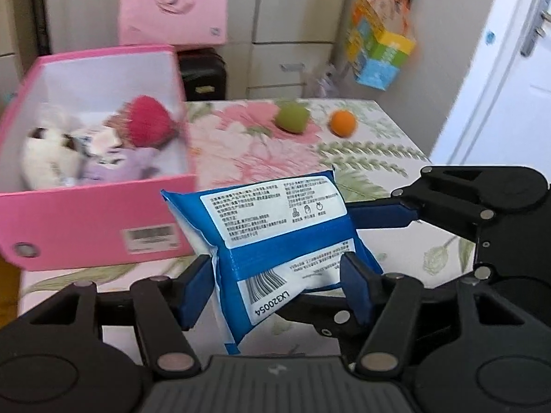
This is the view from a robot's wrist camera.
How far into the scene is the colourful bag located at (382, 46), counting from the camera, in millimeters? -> About 871 millimeters from the camera.
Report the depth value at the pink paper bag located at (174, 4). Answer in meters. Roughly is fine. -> 0.86 meters.
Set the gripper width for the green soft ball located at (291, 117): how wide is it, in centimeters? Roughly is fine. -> I'd estimate 5 centimeters.
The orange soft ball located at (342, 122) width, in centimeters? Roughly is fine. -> Looks like 5 centimeters.
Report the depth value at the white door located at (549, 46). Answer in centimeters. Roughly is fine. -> 70 centimeters or so.
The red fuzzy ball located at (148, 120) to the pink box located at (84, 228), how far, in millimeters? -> 176 millimeters or so.
